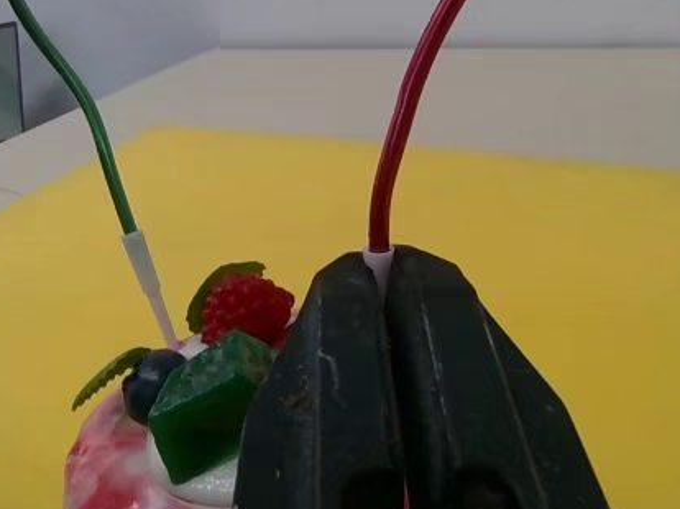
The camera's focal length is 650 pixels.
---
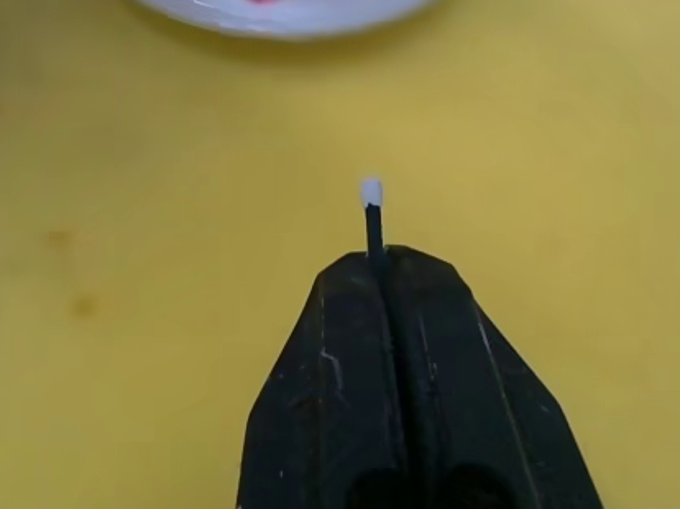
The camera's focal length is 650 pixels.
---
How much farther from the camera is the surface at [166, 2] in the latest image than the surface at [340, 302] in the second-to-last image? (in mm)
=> 88
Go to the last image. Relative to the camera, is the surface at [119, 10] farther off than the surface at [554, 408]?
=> yes
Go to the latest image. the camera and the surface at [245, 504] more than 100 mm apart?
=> no
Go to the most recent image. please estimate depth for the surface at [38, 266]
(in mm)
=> 143
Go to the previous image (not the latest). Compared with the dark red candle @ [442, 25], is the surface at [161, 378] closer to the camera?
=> no
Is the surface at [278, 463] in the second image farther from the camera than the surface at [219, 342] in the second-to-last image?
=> no
